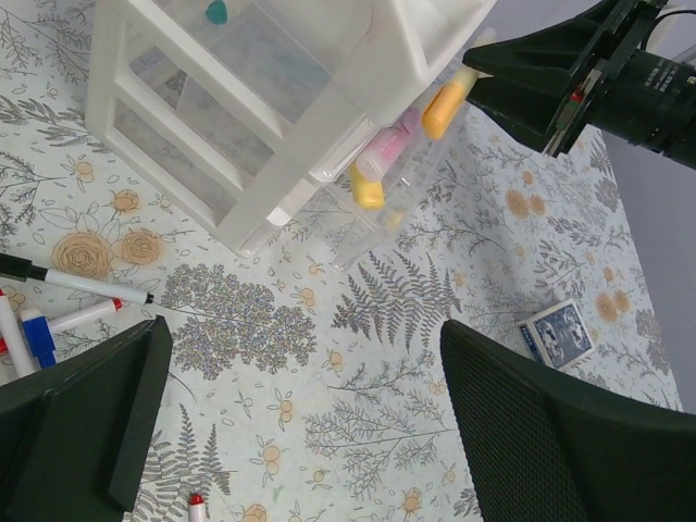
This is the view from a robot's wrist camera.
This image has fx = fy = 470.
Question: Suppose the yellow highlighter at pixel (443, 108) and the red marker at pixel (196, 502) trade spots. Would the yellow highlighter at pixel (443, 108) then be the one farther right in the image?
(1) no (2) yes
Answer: (1) no

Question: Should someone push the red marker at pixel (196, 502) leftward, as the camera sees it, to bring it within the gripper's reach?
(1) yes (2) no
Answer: (2) no

